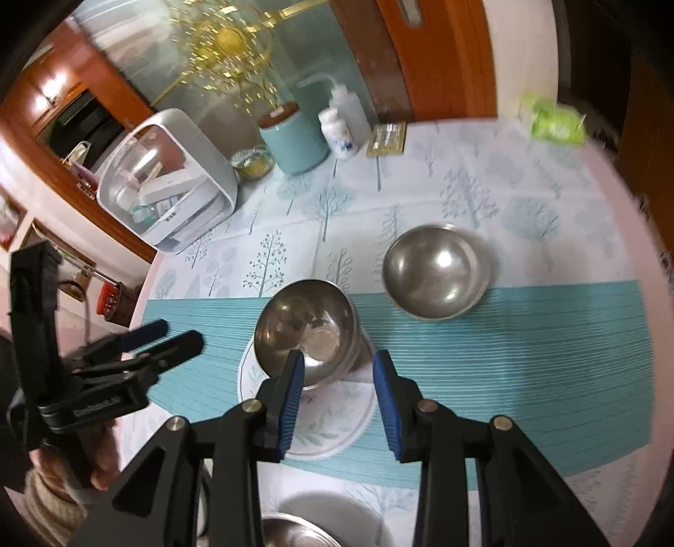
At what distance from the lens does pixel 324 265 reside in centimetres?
36.3

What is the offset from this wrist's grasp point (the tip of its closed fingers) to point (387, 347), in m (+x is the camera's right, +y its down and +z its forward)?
(0.055, 0.029, 0.151)

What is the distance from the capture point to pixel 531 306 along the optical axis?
232 mm

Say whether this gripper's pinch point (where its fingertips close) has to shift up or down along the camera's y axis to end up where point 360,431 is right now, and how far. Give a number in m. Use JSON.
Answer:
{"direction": "down", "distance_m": 0.118}

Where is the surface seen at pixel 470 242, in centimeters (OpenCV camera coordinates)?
(13.4, -4.8, 23.4)

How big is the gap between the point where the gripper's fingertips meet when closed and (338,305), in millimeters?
127

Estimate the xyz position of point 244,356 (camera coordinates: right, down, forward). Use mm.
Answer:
(-135, 96, 345)

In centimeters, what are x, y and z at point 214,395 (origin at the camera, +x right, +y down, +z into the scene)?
(-18.8, 16.1, 33.6)

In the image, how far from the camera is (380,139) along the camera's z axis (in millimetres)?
440

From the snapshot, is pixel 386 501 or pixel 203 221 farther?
pixel 203 221

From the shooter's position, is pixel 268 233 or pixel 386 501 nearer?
pixel 386 501

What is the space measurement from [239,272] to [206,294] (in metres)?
0.084

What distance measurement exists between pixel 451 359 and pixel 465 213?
20.0 centimetres

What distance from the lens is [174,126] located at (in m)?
0.327

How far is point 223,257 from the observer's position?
46.2cm

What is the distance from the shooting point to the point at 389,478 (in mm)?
214

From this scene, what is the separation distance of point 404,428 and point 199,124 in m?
0.768

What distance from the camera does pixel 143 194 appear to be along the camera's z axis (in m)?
0.390

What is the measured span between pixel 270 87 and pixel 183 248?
0.430 metres

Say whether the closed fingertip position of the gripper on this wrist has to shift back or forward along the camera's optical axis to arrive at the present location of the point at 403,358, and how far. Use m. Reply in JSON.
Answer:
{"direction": "forward", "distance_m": 0.140}

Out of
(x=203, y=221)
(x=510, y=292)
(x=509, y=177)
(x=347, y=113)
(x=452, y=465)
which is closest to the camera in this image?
(x=452, y=465)

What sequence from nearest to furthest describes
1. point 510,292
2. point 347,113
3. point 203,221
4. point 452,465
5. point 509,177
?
point 452,465, point 510,292, point 509,177, point 347,113, point 203,221

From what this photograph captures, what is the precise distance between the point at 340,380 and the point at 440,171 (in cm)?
34.6

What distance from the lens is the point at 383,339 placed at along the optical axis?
287mm

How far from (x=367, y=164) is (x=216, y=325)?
0.388 metres

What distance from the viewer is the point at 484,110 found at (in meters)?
0.372
